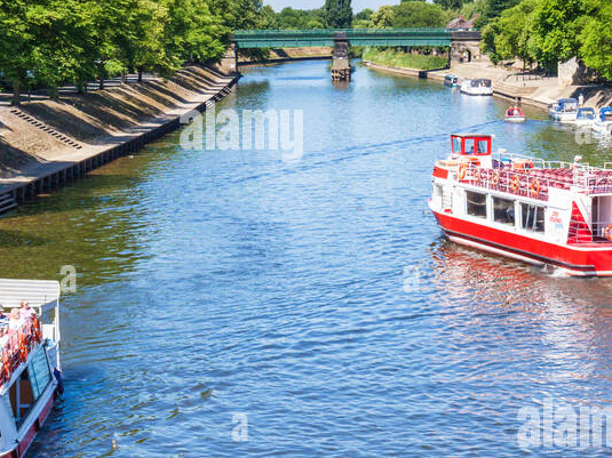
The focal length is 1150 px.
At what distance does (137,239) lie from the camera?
6408 cm

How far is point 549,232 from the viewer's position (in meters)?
57.6

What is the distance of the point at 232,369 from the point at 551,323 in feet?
47.1

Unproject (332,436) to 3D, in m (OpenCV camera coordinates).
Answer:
(0.75, 6.09, 34.20)

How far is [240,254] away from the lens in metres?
60.5

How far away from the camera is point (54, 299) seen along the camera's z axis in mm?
38672

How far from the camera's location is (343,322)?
47120 mm

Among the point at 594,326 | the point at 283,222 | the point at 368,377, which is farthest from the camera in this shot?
the point at 283,222

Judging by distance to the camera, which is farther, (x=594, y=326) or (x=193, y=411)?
(x=594, y=326)

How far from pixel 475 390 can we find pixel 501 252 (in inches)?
919

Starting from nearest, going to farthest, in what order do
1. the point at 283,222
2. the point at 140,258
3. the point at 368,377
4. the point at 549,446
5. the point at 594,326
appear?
the point at 549,446 < the point at 368,377 < the point at 594,326 < the point at 140,258 < the point at 283,222

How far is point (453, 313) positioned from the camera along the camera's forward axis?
1937 inches

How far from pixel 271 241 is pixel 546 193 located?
49.8 feet

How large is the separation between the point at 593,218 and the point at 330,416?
25.2 meters

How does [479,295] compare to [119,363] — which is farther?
[479,295]

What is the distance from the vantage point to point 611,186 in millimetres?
55773

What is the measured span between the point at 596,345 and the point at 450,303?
323 inches

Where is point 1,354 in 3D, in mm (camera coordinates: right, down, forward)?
(-8496, 3513, 31949)

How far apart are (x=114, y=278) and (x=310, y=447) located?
76.3 ft

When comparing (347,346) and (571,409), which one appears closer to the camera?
(571,409)

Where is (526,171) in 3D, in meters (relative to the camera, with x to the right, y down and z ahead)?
(11.51, -3.01, 61.08)

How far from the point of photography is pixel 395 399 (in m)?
37.6

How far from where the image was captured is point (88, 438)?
34.1 m
